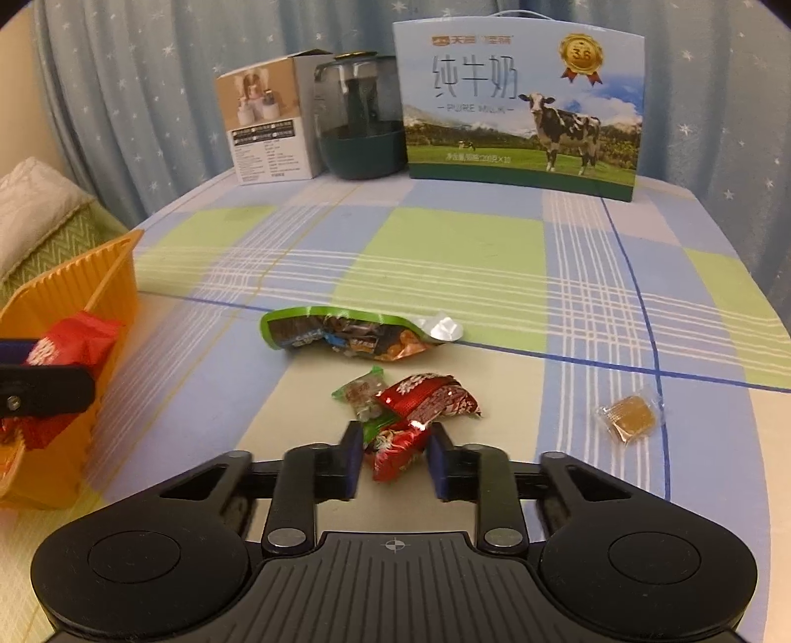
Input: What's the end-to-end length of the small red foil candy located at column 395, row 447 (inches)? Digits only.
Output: 1
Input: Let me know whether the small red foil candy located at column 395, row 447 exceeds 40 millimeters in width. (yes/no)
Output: no
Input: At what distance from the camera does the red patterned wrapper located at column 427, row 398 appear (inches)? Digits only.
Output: 6
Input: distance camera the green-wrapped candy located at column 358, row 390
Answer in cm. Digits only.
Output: 18
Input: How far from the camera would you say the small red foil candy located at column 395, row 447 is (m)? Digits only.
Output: 0.14
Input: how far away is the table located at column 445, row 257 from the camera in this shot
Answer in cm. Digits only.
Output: 28
